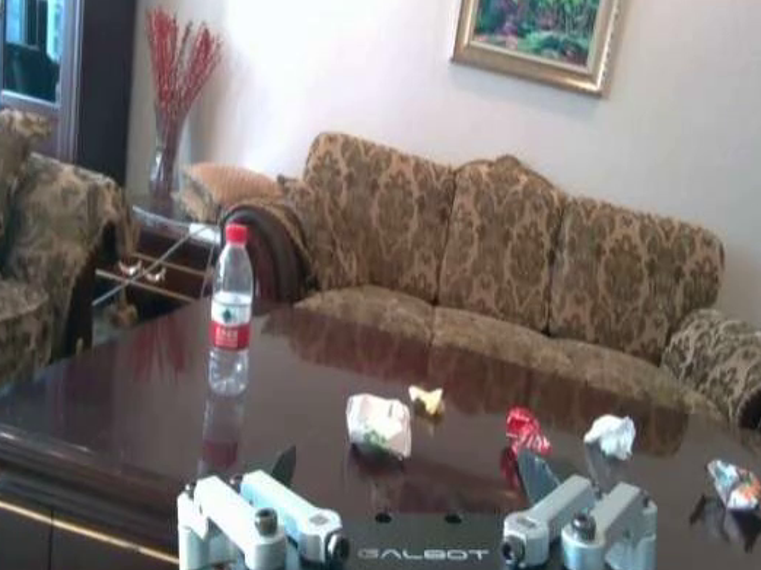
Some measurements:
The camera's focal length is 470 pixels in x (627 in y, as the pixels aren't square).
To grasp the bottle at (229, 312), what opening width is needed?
~2.5 in
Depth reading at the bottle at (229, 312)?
~29.5 in
